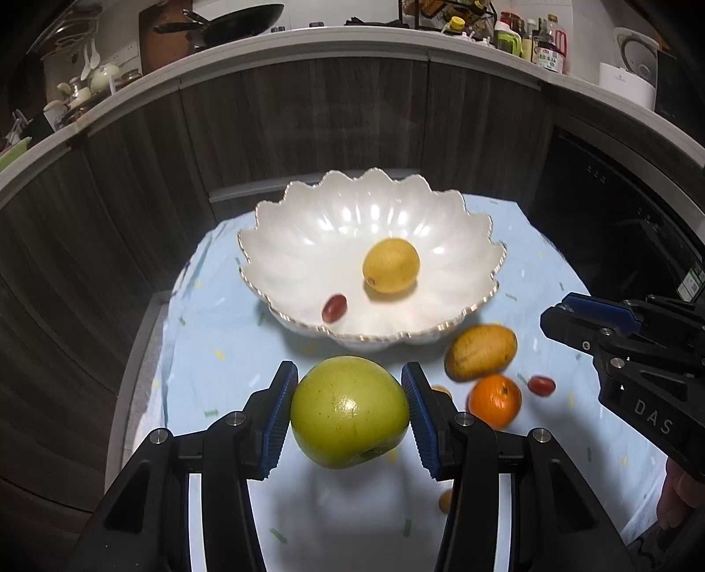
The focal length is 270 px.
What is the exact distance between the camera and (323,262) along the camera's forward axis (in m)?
0.33

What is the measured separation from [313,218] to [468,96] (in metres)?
0.55

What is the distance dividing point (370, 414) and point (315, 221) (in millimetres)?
310

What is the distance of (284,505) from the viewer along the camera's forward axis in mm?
156

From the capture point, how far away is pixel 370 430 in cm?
8.2

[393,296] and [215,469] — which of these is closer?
[215,469]

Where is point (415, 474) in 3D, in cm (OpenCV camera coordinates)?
(5.0, 13.6, 17.3)

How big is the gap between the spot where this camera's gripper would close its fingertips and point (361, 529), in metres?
0.13

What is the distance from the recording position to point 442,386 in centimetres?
20.7

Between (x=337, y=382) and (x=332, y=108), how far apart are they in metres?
0.64

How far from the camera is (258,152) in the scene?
572mm

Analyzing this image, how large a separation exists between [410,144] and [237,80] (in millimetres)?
459

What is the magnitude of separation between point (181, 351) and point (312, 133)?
1.838 feet

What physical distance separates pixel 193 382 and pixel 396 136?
66.6cm

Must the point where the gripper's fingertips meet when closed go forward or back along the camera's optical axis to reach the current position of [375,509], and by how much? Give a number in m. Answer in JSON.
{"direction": "forward", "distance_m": 0.025}

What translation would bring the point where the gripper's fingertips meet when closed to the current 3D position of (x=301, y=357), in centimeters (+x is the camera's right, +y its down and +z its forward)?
(-4.5, 1.9, 11.7)

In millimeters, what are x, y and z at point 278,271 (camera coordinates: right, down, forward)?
(-79, -31, 291)

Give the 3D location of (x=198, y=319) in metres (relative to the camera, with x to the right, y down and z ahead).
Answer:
(-0.170, 0.022, 0.268)

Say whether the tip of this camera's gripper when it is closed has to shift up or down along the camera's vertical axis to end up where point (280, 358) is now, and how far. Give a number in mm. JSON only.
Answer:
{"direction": "down", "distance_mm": 21}

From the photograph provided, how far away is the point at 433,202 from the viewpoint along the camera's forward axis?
344 mm

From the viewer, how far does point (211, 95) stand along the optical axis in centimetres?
43.0

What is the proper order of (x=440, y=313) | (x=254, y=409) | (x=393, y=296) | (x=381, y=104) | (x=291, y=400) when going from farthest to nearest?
(x=381, y=104)
(x=393, y=296)
(x=440, y=313)
(x=291, y=400)
(x=254, y=409)

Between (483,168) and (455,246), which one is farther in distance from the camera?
(483,168)

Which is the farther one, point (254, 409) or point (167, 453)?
point (254, 409)

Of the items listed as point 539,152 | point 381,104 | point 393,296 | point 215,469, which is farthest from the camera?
point 539,152

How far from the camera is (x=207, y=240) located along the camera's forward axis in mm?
363

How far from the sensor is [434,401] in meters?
0.08
